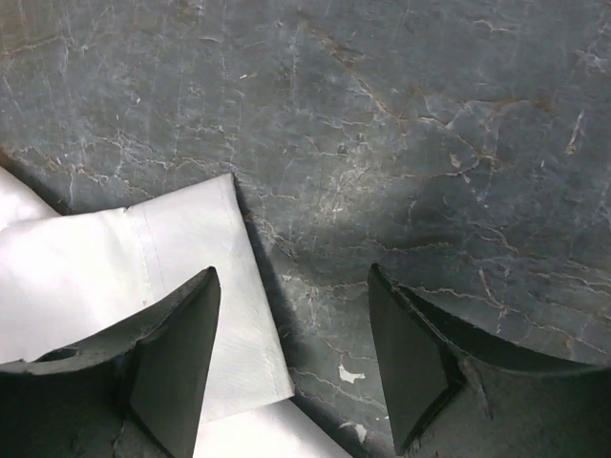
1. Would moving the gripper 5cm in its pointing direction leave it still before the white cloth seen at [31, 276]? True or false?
false
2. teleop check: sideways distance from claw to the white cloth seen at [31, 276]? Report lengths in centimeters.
left 13.8
